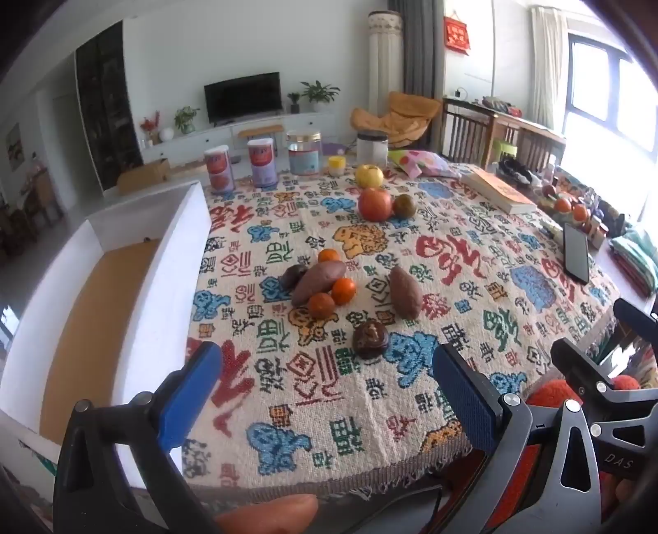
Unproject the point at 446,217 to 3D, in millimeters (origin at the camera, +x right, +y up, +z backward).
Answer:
(254, 115, -482)

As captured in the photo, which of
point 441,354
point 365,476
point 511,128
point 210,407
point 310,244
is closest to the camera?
point 441,354

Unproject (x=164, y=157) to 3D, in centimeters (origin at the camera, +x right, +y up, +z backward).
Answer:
(-192.2, 136.8, -235.1)

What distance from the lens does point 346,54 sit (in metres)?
2.139

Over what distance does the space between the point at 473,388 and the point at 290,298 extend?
0.925ft

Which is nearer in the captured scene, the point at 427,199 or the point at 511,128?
the point at 427,199

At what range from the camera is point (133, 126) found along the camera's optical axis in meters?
1.990

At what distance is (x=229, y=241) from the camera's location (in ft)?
1.440

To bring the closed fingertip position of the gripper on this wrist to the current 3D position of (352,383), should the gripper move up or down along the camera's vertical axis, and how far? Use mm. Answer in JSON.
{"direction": "down", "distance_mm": 80}

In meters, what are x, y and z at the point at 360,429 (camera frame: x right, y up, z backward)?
(0.033, -0.150, -0.206)

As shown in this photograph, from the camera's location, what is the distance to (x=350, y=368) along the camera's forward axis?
256 millimetres

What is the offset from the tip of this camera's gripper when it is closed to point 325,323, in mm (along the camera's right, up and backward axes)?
(0, -28, -172)

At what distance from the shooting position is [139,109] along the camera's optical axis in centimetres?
193.8

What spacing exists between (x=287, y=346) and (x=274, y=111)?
9.789 ft

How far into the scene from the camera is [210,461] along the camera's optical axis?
6.94 inches

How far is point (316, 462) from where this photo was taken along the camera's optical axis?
0.601 feet

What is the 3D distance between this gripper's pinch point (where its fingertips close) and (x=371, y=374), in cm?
14.9

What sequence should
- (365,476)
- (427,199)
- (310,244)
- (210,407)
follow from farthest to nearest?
(427,199), (310,244), (210,407), (365,476)

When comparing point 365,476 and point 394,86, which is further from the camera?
point 394,86

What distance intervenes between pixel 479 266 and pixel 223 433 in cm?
43.0

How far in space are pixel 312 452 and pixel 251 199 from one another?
53.0 centimetres

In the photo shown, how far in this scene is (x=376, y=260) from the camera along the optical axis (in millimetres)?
387

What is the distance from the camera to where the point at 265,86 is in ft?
7.347

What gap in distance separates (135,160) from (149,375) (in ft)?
11.059

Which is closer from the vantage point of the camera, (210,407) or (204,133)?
(210,407)

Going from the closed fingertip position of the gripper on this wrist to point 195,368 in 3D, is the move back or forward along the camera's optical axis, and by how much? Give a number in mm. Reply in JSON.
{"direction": "back", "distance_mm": 46}

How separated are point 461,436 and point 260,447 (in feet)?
0.647
